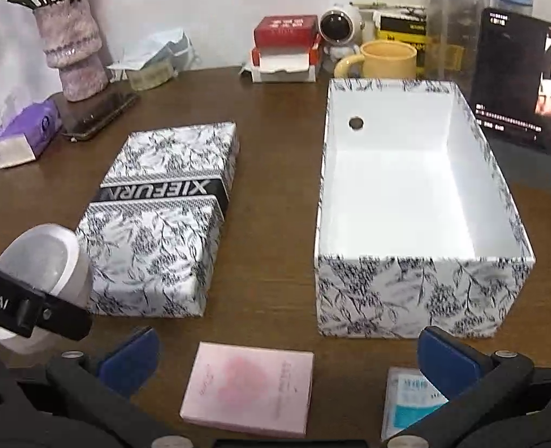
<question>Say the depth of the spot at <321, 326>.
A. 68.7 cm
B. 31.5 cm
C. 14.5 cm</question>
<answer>B. 31.5 cm</answer>
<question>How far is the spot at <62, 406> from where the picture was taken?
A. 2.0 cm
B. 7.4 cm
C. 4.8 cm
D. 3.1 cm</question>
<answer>B. 7.4 cm</answer>
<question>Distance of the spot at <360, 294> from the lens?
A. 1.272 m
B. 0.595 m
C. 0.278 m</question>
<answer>C. 0.278 m</answer>
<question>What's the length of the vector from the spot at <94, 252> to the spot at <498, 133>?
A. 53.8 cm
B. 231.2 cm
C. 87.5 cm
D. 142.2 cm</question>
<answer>A. 53.8 cm</answer>
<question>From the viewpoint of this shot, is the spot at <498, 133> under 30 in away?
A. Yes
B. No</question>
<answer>A. Yes</answer>
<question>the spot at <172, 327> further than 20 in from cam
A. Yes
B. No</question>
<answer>B. No</answer>
